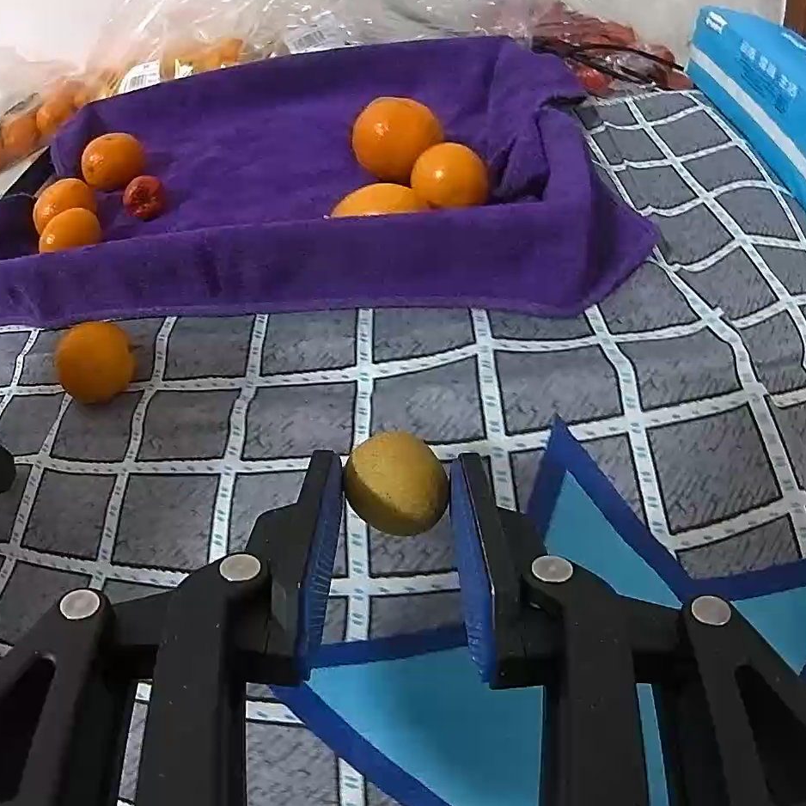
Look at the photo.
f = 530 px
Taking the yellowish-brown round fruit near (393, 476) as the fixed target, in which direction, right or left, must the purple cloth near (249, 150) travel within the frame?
right
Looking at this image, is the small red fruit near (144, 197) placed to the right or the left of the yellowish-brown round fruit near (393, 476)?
left
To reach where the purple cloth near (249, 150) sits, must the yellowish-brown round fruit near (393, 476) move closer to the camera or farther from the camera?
farther
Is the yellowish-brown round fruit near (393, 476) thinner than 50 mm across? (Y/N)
Y
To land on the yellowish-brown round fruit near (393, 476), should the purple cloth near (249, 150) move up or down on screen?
down
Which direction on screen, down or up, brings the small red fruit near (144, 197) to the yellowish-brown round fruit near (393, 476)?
down
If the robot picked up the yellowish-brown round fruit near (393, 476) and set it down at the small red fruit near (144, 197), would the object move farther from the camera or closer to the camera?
farther
